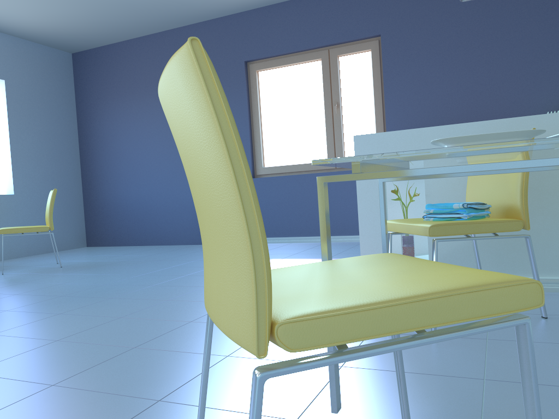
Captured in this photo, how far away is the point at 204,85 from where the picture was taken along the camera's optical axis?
0.54 m

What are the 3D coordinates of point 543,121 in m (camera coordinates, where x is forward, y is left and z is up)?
(2.16, -1.18, 0.39)

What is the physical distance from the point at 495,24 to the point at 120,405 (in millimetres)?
4283

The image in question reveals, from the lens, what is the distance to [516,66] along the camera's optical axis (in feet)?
13.6

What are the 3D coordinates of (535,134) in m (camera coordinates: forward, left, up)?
(0.97, -0.51, 0.15)

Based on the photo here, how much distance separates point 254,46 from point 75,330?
153 inches

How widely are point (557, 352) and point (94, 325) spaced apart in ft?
5.78

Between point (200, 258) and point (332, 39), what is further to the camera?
point (332, 39)

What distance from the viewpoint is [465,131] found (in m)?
2.30

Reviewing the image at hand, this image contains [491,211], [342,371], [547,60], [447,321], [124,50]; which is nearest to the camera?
[447,321]

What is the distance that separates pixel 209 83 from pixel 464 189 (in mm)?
2014

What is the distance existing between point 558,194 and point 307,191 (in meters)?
3.00

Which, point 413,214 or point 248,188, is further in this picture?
point 413,214

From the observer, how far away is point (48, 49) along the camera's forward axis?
589 centimetres

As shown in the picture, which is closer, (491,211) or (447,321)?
(447,321)

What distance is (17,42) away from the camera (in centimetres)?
552

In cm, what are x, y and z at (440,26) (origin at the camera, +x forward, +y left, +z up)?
(438, -146, 166)

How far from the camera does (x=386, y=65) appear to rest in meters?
4.60

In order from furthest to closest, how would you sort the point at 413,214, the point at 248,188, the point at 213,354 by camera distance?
1. the point at 413,214
2. the point at 213,354
3. the point at 248,188

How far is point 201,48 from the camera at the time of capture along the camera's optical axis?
545mm

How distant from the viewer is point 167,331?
193 centimetres

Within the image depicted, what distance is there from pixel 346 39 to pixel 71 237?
4075 mm

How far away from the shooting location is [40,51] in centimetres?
579
